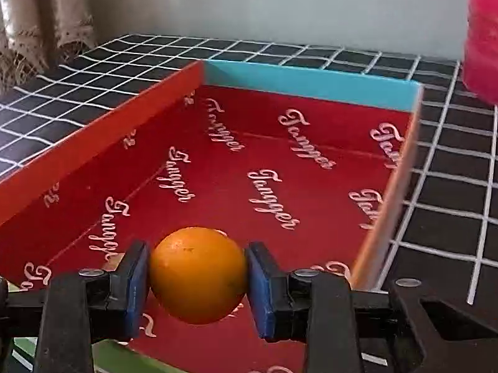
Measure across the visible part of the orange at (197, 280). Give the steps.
True span ~ 2.7 cm
Opposite edges: (197, 227), (197, 324)
Apparent span = 324 - 227 = 97 px
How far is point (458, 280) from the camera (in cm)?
19.1
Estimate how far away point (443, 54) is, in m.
0.48
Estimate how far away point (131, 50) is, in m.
0.61
